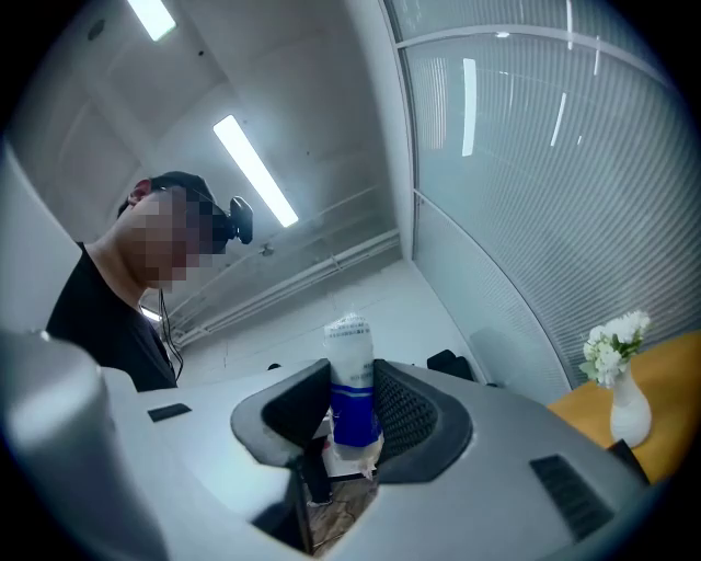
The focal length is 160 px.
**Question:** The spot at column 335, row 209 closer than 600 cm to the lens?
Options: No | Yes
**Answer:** Yes

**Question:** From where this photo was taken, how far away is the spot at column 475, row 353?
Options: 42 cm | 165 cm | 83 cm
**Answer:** 165 cm

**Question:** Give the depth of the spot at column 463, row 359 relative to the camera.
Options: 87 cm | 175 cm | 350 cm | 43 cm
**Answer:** 175 cm

